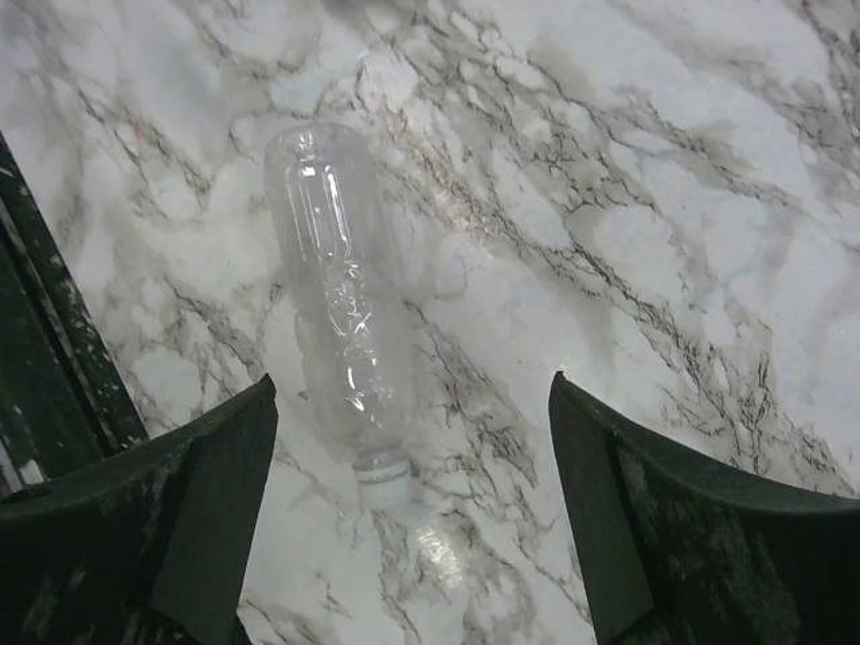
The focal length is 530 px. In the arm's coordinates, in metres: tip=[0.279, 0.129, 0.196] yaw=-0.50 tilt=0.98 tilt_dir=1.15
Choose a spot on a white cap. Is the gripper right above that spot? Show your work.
White cap: pixel (383, 487)
Spot straight below the gripper: (457, 387)
Error right in the picture ≈ -0.043 m
Error up in the picture ≈ -0.057 m
Picture right, in the arm's axes = (cos(yaw), sin(yaw)) = (cos(-0.50), sin(-0.50)) = (0.878, -0.479)
Picture up, in the arm's axes = (-sin(yaw), cos(yaw)) = (0.479, 0.878)
Move = error right × picture right + error up × picture up = -0.043 × (0.878, -0.479) + (-0.057) × (0.479, 0.878) = (-0.065, -0.029) m
Target = tip + move = (0.279, 0.129) + (-0.065, -0.029) = (0.214, 0.100) m
Distance to move = √((-0.065)² + (-0.029)²) = 0.071 m
Lined up (within 0.02 m)? 0.071 ≥ 0.02, so no
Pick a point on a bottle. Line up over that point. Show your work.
Bottle: pixel (336, 238)
Spot straight below the gripper: (457, 387)
Error right in the picture ≈ -0.077 m
Error up in the picture ≈ 0.097 m
Picture right, in the arm's axes = (cos(yaw), sin(yaw)) = (cos(-0.50), sin(-0.50)) = (0.878, -0.479)
Picture up, in the arm's axes = (-sin(yaw), cos(yaw)) = (0.479, 0.878)
Move = error right × picture right + error up × picture up = -0.077 × (0.878, -0.479) + 0.097 × (0.479, 0.878) = (-0.021, 0.122) m
Target = tip + move = (0.279, 0.129) + (-0.021, 0.122) = (0.258, 0.251) m
Distance to move = √((-0.021)² + 0.122²) = 0.124 m
Already lined up (within 0.02 m)? 0.124 ≥ 0.02, so no
